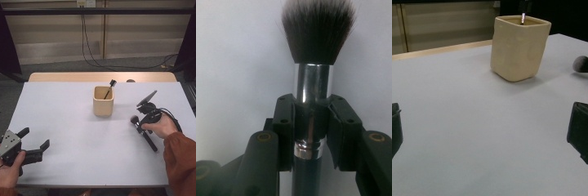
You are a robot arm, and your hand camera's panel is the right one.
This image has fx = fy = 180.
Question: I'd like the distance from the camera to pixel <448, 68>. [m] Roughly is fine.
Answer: 0.38

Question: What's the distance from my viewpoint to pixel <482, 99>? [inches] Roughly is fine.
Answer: 12

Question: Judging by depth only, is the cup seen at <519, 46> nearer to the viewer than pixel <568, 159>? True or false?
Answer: False

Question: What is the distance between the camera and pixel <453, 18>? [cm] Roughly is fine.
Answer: 157

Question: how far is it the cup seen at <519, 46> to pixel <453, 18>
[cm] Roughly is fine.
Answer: 146

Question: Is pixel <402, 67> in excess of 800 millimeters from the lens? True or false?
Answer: False

